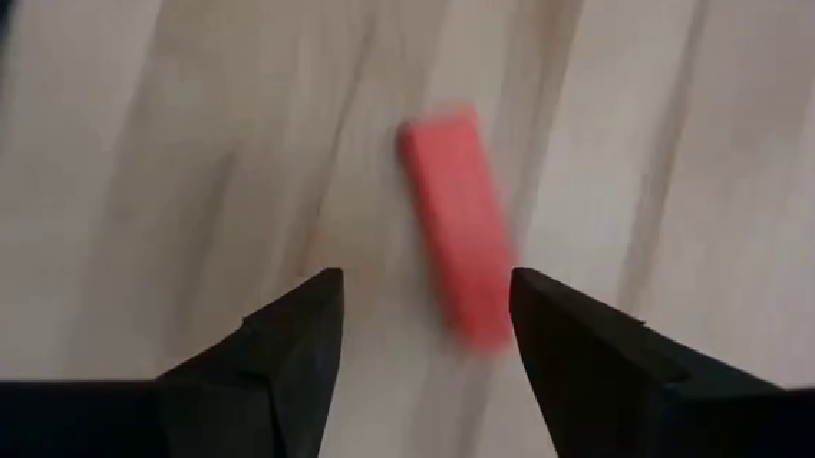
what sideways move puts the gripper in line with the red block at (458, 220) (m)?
right by 0.012 m
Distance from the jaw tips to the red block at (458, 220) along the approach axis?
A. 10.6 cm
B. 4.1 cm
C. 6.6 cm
B
